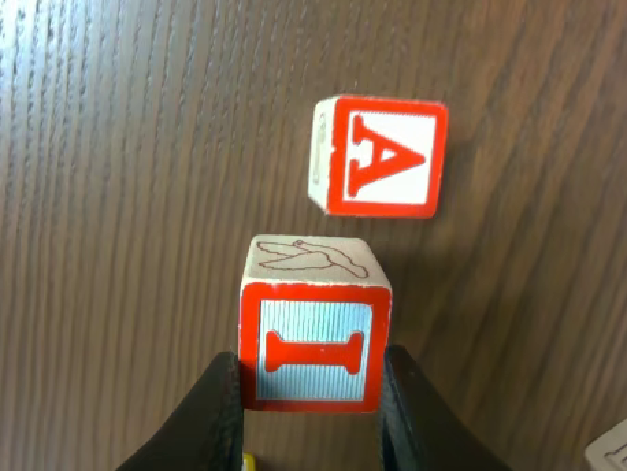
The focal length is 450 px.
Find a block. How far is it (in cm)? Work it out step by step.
Position in the image: (314, 290)
Edge pixels: (240, 321), (388, 327)
Apparent size = √((388 − 240)² + (327 − 321)²) = 148 px
Actual size ≈ 2.9 cm
Distance from the camera = focal length × actual size / apparent size = 450 × 2.9 / 148 = 8.8 cm
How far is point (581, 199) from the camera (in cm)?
15.6
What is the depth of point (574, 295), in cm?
16.4
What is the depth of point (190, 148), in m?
0.14
